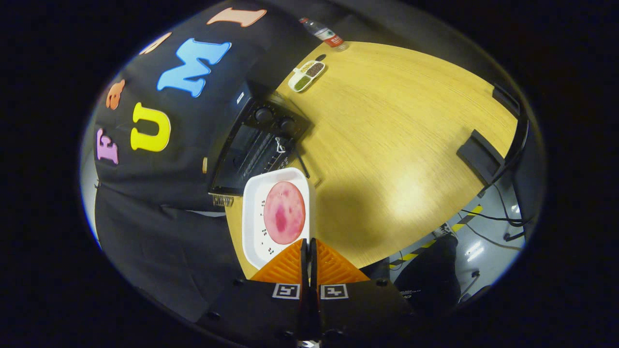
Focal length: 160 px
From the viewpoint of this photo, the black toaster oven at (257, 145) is 0.435 m away.
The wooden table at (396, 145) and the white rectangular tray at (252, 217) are 0.280 m apart.
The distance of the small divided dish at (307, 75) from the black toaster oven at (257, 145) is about 0.364 m.
